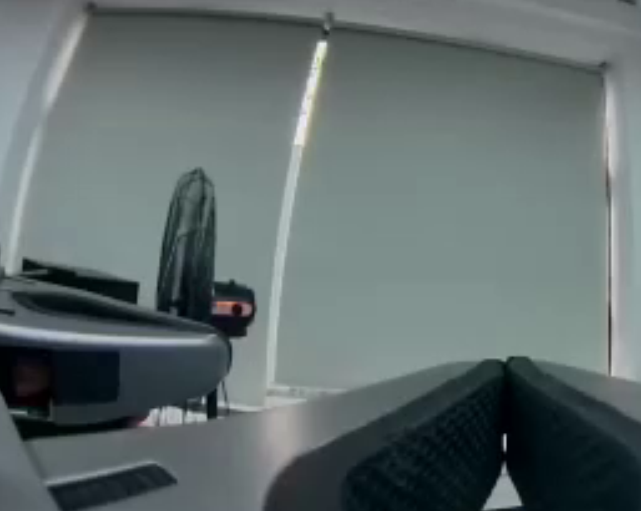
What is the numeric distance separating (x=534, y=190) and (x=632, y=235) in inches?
25.27

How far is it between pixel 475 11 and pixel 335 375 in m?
2.29

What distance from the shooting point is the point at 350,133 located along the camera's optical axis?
2.18 m

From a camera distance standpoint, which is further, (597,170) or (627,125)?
(597,170)

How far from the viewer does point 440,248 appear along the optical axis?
2028 millimetres

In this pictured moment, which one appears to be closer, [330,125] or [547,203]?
[547,203]

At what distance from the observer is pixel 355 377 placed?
2.08 m

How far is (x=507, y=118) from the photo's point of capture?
199.4 cm

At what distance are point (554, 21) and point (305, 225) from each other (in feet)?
6.60

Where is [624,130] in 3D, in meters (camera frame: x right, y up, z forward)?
(1.767, 0.708, 1.663)

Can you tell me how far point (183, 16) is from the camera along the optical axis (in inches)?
99.50

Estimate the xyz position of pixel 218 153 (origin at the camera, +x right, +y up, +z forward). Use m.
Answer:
(-0.626, 0.576, 2.362)

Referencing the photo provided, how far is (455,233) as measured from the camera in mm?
2018

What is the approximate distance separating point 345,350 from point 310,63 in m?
1.70

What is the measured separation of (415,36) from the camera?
2.14 meters

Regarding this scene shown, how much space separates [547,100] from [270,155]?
5.785ft

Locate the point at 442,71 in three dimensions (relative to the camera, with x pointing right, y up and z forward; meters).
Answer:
(0.688, 1.141, 2.098)

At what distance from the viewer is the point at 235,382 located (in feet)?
7.34

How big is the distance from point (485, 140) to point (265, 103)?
136.3 cm

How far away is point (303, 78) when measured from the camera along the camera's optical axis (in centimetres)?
229.8
